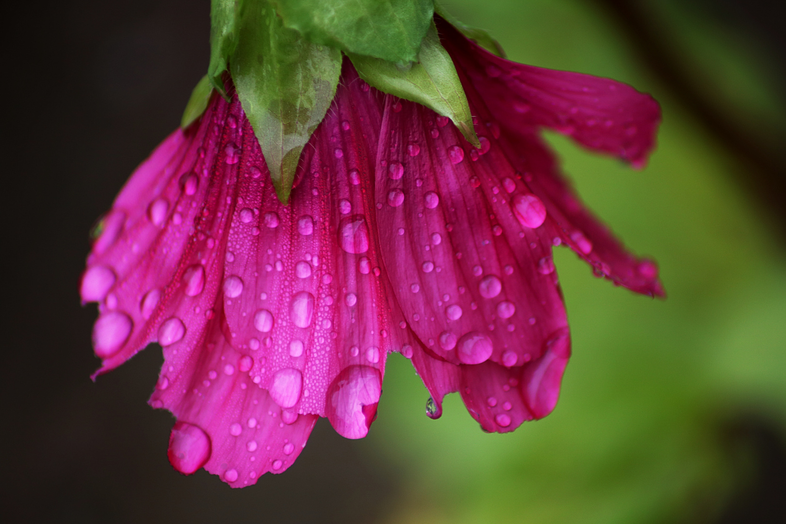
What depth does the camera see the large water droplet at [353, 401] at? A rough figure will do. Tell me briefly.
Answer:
6 cm from the camera.
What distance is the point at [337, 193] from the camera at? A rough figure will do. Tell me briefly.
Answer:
Somewhere near 7 cm.
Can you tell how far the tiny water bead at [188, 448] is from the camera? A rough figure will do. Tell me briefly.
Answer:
I'd say 7 cm.
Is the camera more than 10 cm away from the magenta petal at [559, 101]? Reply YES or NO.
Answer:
NO
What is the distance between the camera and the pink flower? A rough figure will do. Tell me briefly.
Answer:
Its depth is about 7 cm.
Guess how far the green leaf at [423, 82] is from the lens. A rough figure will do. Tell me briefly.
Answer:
6 cm from the camera.
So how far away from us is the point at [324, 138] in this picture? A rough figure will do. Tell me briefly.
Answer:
That's 7 cm.
